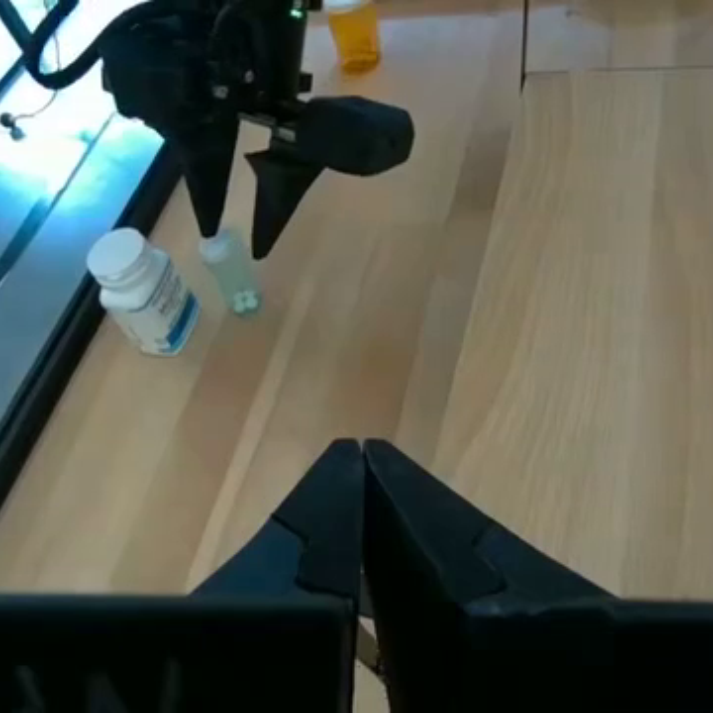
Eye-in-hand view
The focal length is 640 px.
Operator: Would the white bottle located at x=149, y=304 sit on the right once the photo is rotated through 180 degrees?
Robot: yes
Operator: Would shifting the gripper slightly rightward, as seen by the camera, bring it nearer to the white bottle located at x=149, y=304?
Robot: no
